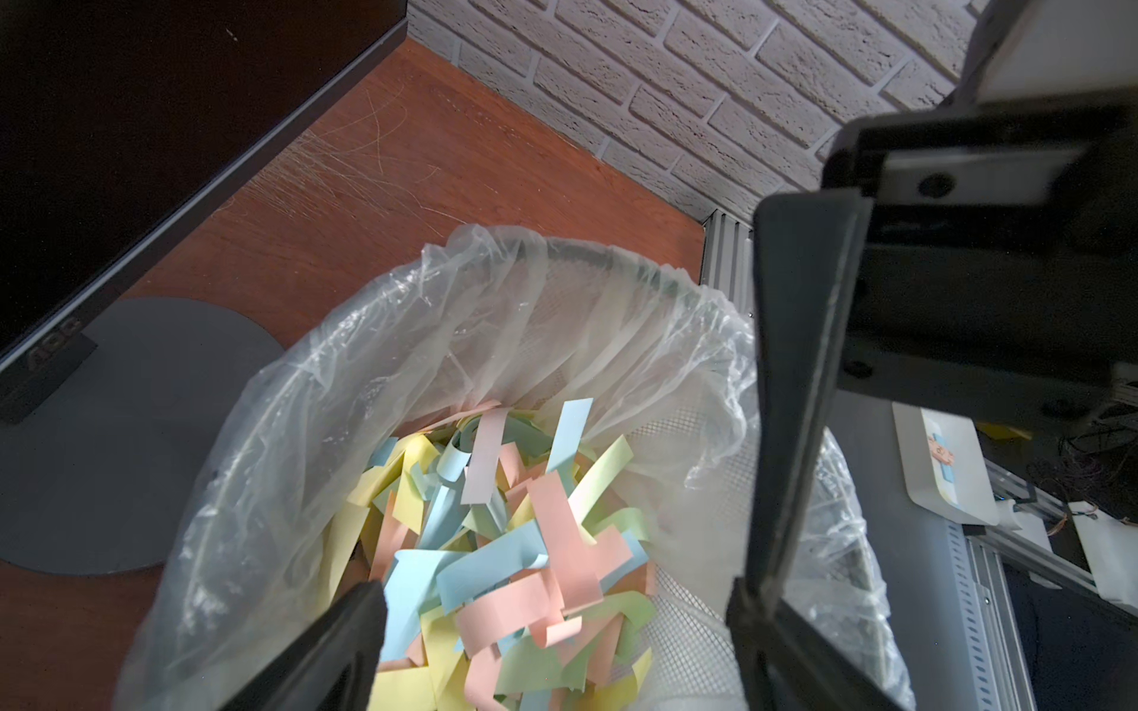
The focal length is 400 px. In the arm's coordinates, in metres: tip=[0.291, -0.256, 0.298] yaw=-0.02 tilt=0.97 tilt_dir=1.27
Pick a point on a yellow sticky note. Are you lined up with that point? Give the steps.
Yellow sticky note: pixel (400, 689)
Where the gripper would land if it went straight down: (467, 574)
Gap right in the image ≈ -0.024 m
Gap up in the image ≈ -0.049 m
Image right, in the arm's axes = (cos(yaw), sin(yaw)) = (cos(-0.02), sin(-0.02)) = (1.000, -0.020)
Image up, in the arm's axes = (-sin(yaw), cos(yaw)) = (0.020, 1.000)
Move = gap right × image right + gap up × image up = -0.024 × (1.000, -0.020) + (-0.049) × (0.020, 1.000) = (-0.025, -0.049) m
New position = tip + move = (0.291, -0.256) + (-0.025, -0.049) = (0.266, -0.305) m
Length of the move = √((-0.025)² + (-0.049)²) = 0.055 m
Lined up (within 0.02 m)? 0.055 ≥ 0.02, so no
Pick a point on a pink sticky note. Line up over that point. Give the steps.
Pink sticky note: pixel (480, 484)
Where the gripper would land if it went straight down: (467, 574)
Gap right in the image ≈ 0.005 m
Gap up in the image ≈ 0.044 m
Image right, in the arm's axes = (cos(yaw), sin(yaw)) = (cos(-0.02), sin(-0.02)) = (1.000, -0.020)
Image up, in the arm's axes = (-sin(yaw), cos(yaw)) = (0.020, 1.000)
Move = gap right × image right + gap up × image up = 0.005 × (1.000, -0.020) + 0.044 × (0.020, 1.000) = (0.006, 0.044) m
New position = tip + move = (0.291, -0.256) + (0.006, 0.044) = (0.297, -0.212) m
Length of the move = √(0.006² + 0.044²) = 0.044 m
Already lined up (within 0.02 m)? 0.044 ≥ 0.02, so no
